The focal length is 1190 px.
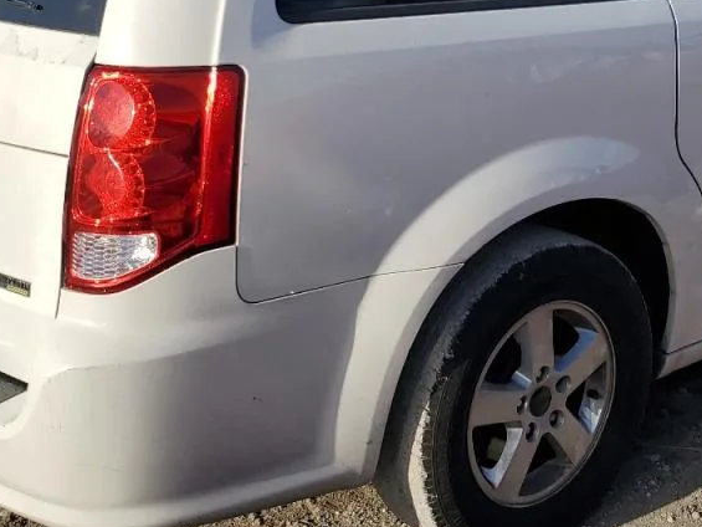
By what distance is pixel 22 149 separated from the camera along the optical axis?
2.18 m

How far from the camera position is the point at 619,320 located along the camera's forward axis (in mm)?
2768

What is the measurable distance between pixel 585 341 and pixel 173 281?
1071 millimetres

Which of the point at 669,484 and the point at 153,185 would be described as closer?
the point at 153,185

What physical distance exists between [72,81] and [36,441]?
0.64 metres

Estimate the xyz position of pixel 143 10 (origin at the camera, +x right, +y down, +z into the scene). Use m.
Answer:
(-0.36, -0.44, 2.06)

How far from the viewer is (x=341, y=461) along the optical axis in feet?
7.91

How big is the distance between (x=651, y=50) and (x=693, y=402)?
4.25 feet

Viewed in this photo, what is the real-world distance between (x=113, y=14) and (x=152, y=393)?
661 mm

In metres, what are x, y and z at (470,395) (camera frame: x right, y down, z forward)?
(0.25, 0.27, 2.51)

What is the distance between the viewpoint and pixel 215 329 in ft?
7.05

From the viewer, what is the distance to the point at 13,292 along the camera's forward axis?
2228 millimetres

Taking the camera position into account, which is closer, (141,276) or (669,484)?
(141,276)

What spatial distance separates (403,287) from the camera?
91.5 inches

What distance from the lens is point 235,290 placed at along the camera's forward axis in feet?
7.04

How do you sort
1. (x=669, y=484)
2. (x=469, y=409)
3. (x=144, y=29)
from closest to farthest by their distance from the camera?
(x=144, y=29), (x=469, y=409), (x=669, y=484)

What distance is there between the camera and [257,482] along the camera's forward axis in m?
2.34

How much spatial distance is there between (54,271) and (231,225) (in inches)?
12.7

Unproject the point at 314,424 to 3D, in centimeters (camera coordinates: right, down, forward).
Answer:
(-7, 31, 235)

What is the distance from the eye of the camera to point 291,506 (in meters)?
3.05

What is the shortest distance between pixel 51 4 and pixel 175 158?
0.41 meters

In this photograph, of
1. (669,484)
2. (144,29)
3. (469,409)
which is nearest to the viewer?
(144,29)

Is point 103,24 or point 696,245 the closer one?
point 103,24
